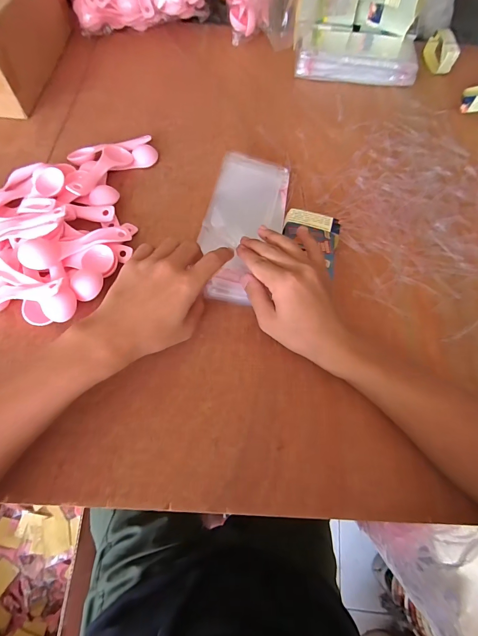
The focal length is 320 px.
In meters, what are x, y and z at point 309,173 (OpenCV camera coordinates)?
(0.102, -0.208, 0.471)

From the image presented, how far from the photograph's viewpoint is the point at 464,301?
1.264 feet

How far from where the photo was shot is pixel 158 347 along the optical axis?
0.295 meters

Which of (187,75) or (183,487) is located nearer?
(183,487)

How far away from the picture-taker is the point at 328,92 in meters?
0.567

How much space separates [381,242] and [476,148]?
10.88 inches

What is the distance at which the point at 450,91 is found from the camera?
1.914ft

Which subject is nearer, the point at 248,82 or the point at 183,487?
the point at 183,487

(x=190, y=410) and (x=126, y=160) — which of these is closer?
(x=190, y=410)

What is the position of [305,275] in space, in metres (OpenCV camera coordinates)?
(0.064, -0.040, 0.308)

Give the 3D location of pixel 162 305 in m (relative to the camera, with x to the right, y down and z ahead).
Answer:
(-0.068, -0.011, 0.288)

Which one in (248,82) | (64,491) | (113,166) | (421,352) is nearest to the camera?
(64,491)

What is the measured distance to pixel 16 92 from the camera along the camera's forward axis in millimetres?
473

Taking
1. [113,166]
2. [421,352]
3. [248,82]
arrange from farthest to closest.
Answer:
[248,82], [113,166], [421,352]

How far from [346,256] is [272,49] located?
1.536ft

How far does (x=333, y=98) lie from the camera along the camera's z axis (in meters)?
0.558

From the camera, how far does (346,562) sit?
1.058 metres

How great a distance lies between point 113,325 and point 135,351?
0.029 metres

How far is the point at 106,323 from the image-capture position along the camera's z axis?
0.274 m

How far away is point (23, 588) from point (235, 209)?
3.963 ft

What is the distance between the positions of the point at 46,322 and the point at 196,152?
31.8 cm

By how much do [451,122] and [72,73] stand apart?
2.091 ft

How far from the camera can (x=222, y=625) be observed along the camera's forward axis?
365 millimetres
